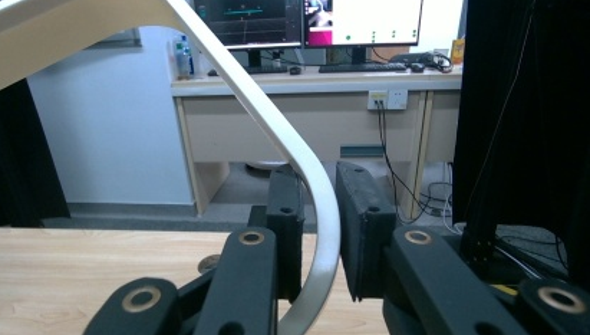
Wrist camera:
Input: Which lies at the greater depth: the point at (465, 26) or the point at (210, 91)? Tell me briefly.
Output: the point at (210, 91)
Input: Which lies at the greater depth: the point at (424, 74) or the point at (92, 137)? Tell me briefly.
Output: the point at (92, 137)
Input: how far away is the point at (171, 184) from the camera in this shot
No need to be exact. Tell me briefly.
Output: About 168 cm from the camera.
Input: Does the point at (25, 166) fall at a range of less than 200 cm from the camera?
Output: Yes
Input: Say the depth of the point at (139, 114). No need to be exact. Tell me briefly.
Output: Approximately 153 cm.
